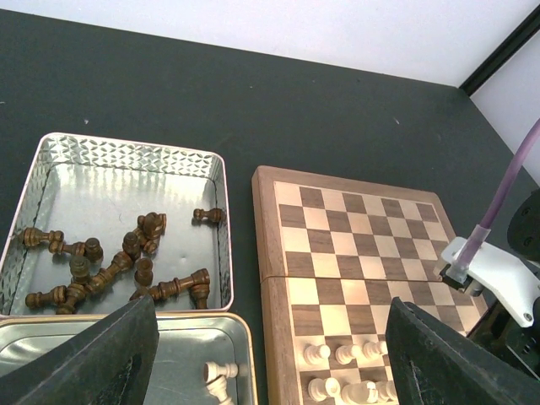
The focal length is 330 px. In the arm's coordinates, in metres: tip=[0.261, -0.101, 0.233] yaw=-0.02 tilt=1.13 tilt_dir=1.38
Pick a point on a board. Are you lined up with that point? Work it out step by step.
Board: at (346, 245)
Where the gripper would land if lowered vertically: (177, 402)
Gap right in the image ~ 0.160 m
Gap up in the image ~ 0.164 m
Image right, in the arm's axes = (cos(yaw), sin(yaw)) = (cos(-0.02), sin(-0.02)) = (1.000, -0.020)
Image up, in the arm's axes = (-sin(yaw), cos(yaw)) = (0.020, 1.000)
Move = gap right * image right + gap up * image up = 0.160 * (1.000, -0.020) + 0.164 * (0.020, 1.000) = (0.163, 0.161) m
Target = tip + move = (0.261, -0.101) + (0.163, 0.161) = (0.424, 0.060) m
Length of the move = sqrt(0.163**2 + 0.161**2) = 0.229 m
Lined up (within 0.02 m)? 0.229 >= 0.02, so no
